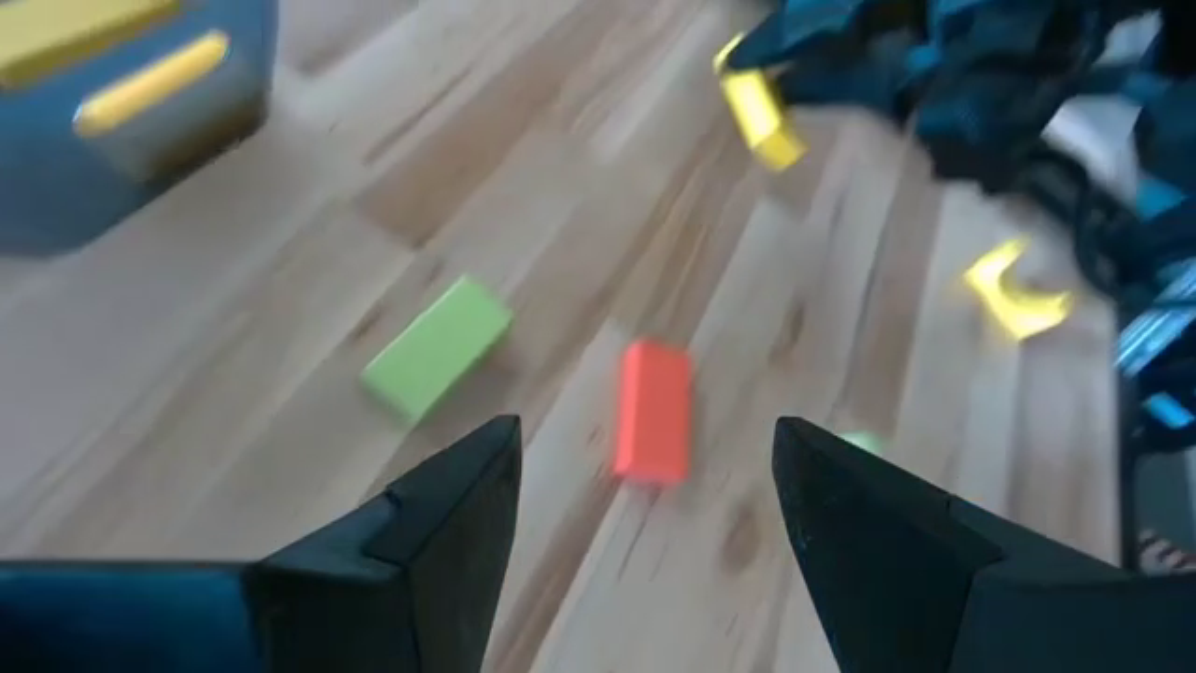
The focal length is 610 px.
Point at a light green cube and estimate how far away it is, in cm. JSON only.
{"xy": [438, 348], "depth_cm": 24.4}
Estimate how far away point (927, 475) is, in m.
0.340
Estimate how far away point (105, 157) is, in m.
0.196
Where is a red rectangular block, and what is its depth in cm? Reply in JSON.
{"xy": [658, 372], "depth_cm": 28.0}
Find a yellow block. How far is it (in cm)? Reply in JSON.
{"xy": [163, 77], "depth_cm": 19.2}
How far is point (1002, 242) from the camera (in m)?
0.461
